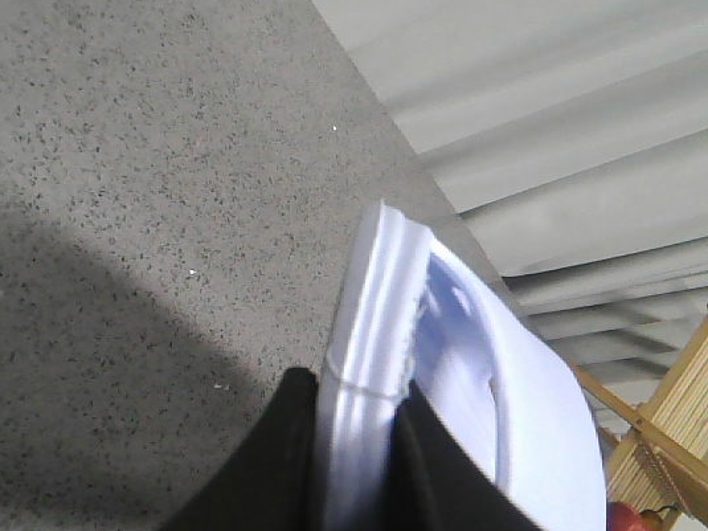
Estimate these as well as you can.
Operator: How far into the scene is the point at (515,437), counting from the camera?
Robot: The camera is 122 millimetres from the point at (515,437).
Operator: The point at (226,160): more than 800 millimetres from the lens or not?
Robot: no
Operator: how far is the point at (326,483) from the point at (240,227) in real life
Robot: Best guess: 320 millimetres.
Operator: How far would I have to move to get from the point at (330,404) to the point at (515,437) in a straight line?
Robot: Close to 45 millimetres.
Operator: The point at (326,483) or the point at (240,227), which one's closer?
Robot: I'd say the point at (326,483).
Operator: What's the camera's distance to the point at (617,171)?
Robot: The camera is 789 millimetres from the point at (617,171).
